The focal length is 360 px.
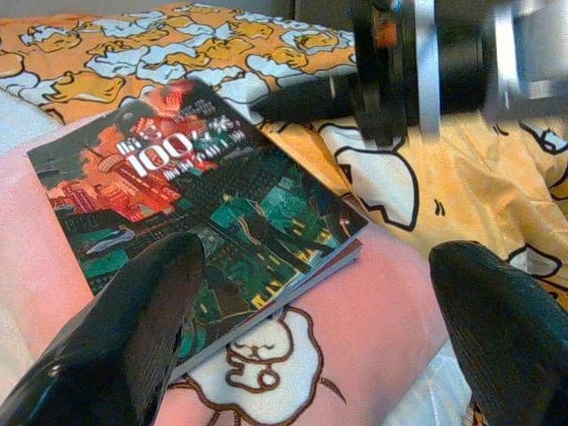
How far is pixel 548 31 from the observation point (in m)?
0.142

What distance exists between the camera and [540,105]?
15.2cm

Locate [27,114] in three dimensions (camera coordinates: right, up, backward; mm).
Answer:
(-424, 163, -585)

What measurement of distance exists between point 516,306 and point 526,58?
129 millimetres

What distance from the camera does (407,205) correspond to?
39.3 cm

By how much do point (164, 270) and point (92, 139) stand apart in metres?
0.239

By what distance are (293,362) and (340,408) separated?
1.26 inches

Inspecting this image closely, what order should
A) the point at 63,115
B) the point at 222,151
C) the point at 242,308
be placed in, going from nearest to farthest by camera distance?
the point at 242,308 < the point at 222,151 < the point at 63,115

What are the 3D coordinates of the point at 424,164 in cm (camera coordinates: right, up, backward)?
(16.3, 5.8, -42.4)

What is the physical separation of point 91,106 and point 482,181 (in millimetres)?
595

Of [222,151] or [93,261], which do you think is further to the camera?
[222,151]

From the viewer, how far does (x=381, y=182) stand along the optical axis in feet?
1.329

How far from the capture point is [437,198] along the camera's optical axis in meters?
0.404

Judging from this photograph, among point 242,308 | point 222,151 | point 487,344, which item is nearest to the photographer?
point 487,344

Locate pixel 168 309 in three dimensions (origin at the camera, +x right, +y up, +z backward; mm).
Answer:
(-25, -20, -76)

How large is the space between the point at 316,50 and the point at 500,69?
75.6 cm

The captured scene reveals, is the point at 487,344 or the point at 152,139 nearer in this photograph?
the point at 487,344

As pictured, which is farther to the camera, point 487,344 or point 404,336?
point 404,336

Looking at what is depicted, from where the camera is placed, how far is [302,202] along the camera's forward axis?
0.236 meters

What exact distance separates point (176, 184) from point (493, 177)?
370 mm

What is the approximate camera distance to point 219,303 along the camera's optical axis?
185 millimetres

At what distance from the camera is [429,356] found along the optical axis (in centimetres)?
23.3

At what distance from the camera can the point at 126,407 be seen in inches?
2.38
